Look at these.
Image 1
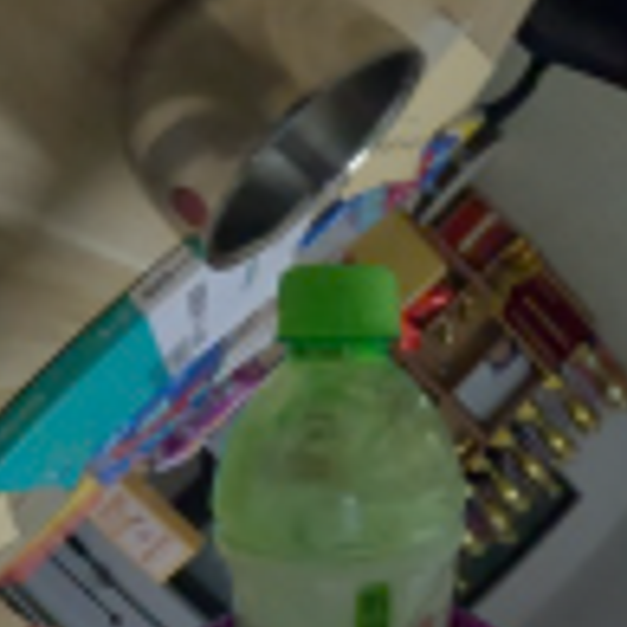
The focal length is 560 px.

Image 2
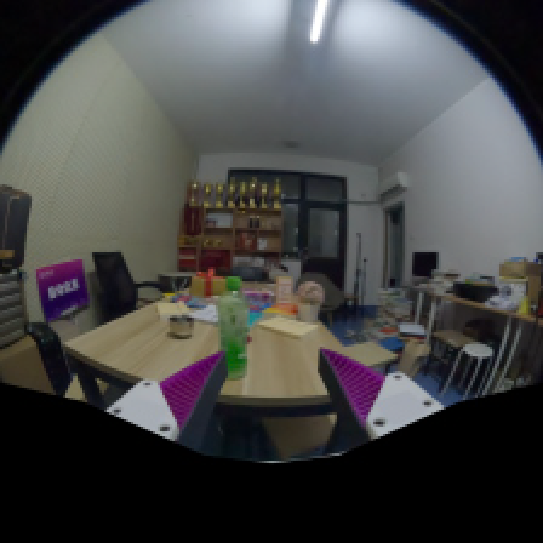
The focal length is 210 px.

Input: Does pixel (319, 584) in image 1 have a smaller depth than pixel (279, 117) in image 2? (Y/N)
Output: Y
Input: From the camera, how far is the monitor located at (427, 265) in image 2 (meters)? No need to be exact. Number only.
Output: 2.32
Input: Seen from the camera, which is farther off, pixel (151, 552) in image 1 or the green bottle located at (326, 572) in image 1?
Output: pixel (151, 552) in image 1
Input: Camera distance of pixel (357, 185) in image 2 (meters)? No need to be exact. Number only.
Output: 3.99
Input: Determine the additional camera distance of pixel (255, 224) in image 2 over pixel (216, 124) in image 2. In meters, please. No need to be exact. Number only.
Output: 1.10
